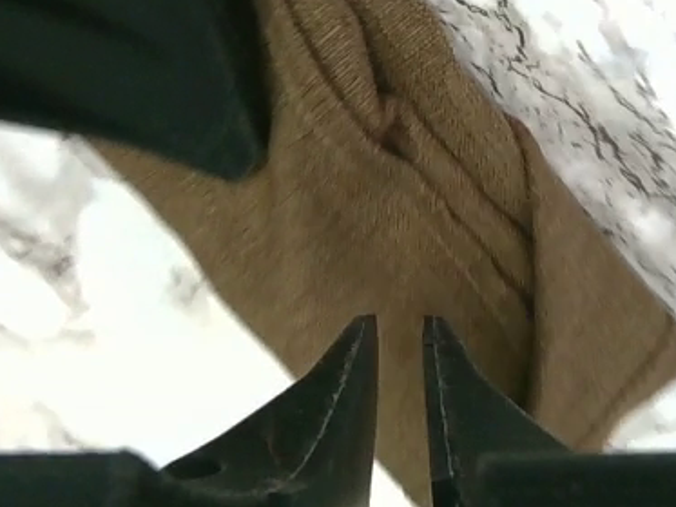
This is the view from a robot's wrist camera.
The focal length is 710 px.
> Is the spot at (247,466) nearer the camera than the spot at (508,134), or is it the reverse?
It looks like the spot at (247,466) is nearer.
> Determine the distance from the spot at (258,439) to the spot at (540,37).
Approximately 4 inches.
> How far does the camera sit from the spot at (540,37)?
Around 6 inches.
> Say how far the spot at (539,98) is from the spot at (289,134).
About 2 inches, straight-line.
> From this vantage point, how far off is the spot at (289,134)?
Around 6 inches.
